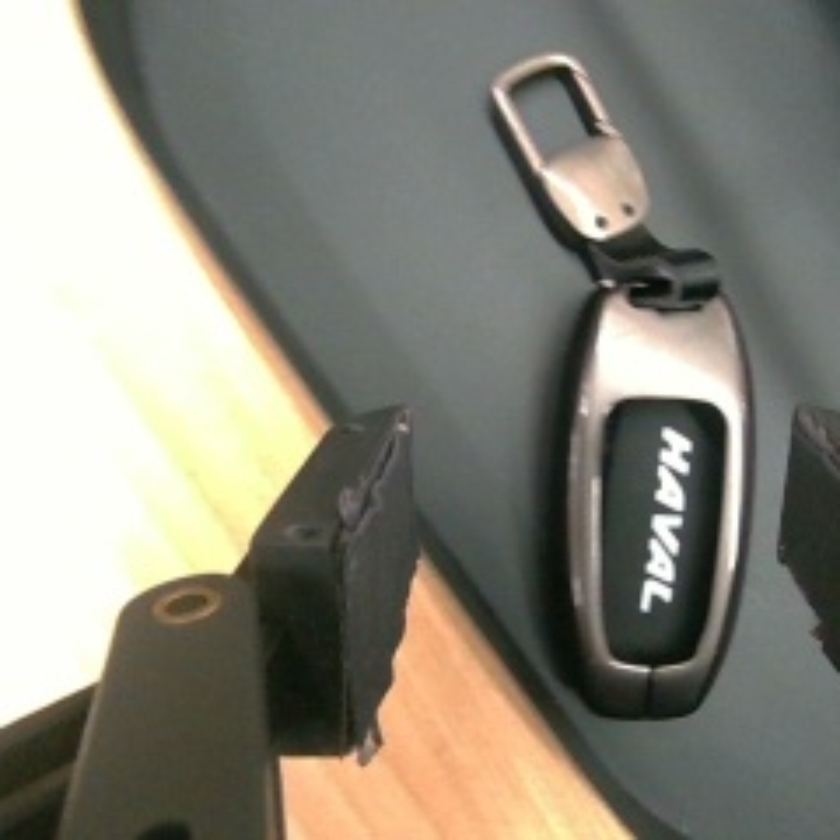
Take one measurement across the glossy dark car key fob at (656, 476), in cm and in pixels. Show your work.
Physical size ≈ 13.0 cm
Endpoints: (601, 101), (691, 707)
Size in pixels = √((691 - 601)² + (707 - 101)²) = 613 px
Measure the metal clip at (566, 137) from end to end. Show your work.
Physical size ≈ 4.3 cm
Endpoints: (525, 64), (620, 232)
Size in pixels = √((620 - 525)² + (232 - 64)²) = 193 px
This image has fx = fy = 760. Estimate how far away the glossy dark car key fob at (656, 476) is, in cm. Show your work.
Distance from the camera = focal length · physical size / size in pixels = 760 · 13.0 / 613 = 16.1 cm
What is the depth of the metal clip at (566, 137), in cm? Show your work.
Distance from the camera = focal length · physical size / size in pixels = 760 · 4.3 / 193 = 16.9 cm
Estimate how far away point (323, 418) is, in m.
0.160
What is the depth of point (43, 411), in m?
0.154
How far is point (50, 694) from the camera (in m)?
0.152
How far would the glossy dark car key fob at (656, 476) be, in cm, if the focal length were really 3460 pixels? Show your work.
Distance from the camera = focal length · physical size / size in pixels = 3460 · 13.0 / 613 = 73.4 cm
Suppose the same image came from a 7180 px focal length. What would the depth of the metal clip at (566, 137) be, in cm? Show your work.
Distance from the camera = focal length · physical size / size in pixels = 7180 · 4.3 / 193 = 160.0 cm
